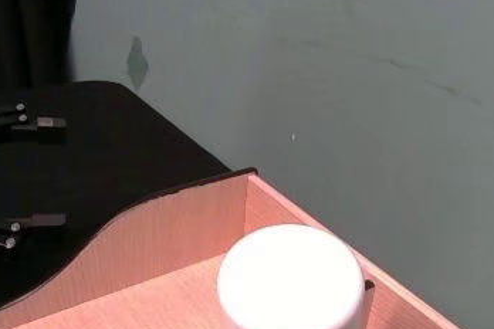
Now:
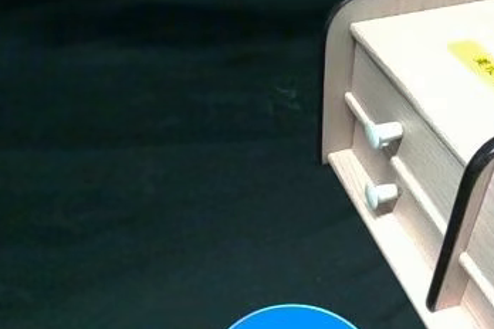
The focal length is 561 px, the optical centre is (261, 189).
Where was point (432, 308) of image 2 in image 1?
out of view
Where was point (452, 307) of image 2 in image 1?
out of view
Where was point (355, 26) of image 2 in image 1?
out of view
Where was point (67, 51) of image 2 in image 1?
out of view
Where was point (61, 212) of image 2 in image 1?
out of view
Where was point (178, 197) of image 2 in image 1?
out of view
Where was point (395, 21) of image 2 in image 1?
out of view
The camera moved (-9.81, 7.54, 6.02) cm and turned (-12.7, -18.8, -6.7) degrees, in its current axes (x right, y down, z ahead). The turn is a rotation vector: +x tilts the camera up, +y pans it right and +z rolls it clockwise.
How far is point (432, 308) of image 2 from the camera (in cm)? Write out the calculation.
Same point in image 1: out of view, so can't triangulate
Estimated depth ≈ 23.0 cm
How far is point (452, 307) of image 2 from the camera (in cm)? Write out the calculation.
Same point in image 1: out of view, so can't triangulate
Estimated depth ≈ 23.0 cm
